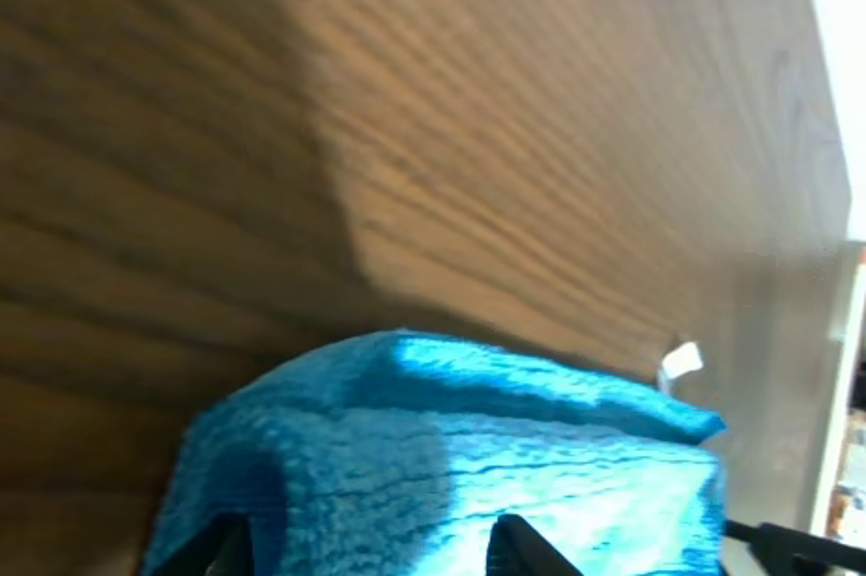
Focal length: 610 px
Input: Say whether the blue cloth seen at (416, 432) is left of the gripper.
Output: Nope.
Input: In gripper-forward terms, how far away is the blue cloth from the tips? I need it in inches.
Output: About 0.9 inches.
Input: In the wrist camera's image, what's the vertical gap between the blue cloth and the gripper's pointing direction? I need it in inches.
Output: Up: 0.2 inches.
